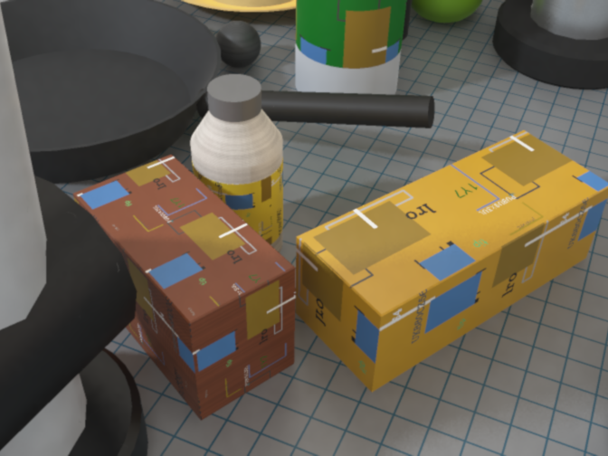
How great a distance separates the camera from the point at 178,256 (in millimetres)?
385

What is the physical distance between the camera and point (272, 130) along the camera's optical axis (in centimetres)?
44.6

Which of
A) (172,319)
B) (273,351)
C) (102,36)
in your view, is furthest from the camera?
(102,36)

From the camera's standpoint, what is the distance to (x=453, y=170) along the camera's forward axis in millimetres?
467

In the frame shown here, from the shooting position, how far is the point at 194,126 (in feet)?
1.995

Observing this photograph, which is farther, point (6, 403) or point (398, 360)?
point (398, 360)

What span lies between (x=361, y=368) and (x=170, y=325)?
10.8 cm

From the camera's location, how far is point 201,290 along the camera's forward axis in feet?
1.205

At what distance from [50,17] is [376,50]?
29.3 centimetres

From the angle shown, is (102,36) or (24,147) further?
(102,36)

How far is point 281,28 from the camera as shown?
73.6cm

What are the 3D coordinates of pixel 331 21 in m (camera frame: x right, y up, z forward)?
(0.021, 0.157, 0.579)

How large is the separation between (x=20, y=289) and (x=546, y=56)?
0.516 metres

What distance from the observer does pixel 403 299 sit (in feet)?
1.262

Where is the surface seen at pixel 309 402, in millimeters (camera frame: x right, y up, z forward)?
(3, -94, 413)

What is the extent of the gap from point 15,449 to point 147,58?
0.431 metres

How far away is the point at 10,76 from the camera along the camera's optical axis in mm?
242
